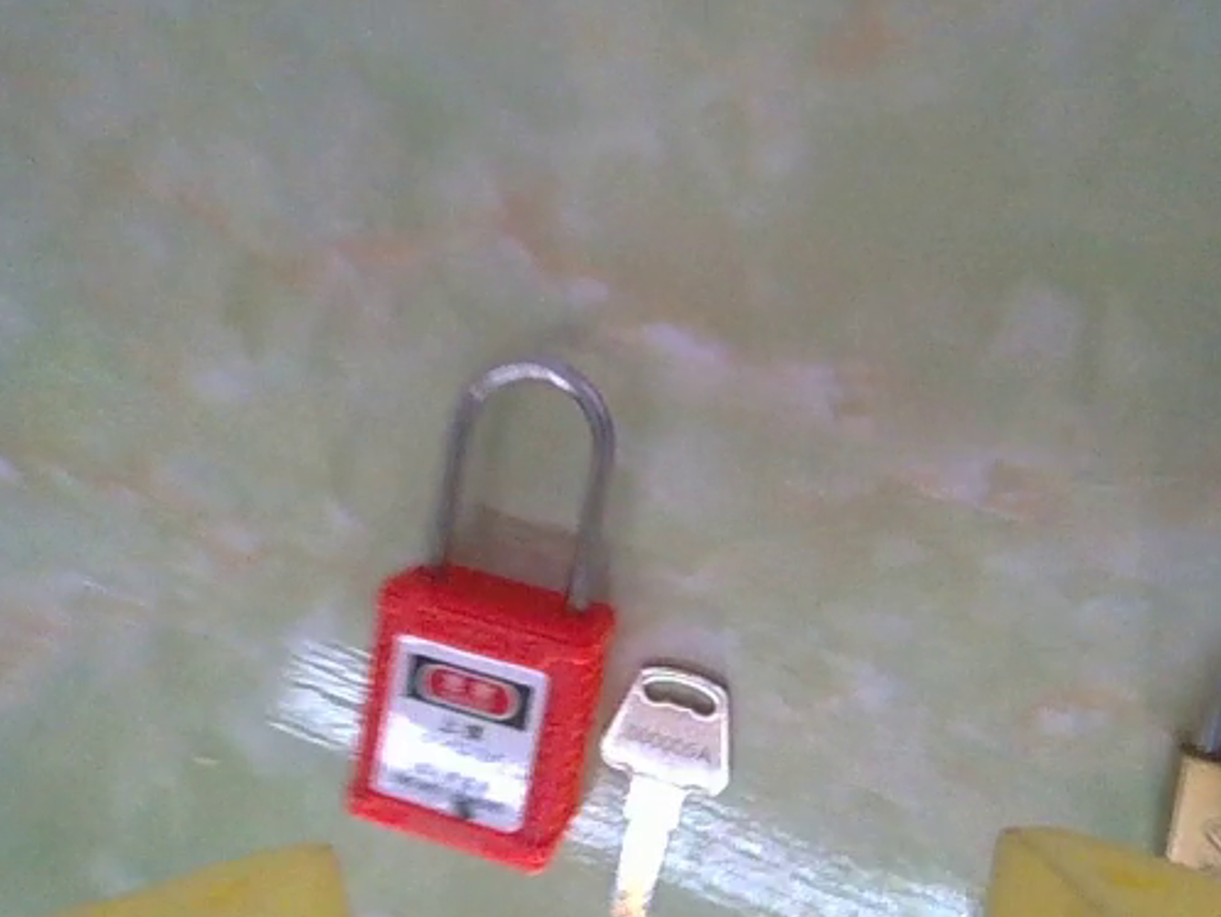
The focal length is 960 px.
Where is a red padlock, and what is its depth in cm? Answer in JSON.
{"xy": [486, 677], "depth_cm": 16.3}
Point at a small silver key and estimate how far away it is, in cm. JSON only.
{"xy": [668, 739], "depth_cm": 17.9}
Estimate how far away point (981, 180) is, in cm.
15.4
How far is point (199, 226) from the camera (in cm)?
18.4
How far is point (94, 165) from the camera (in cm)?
18.6
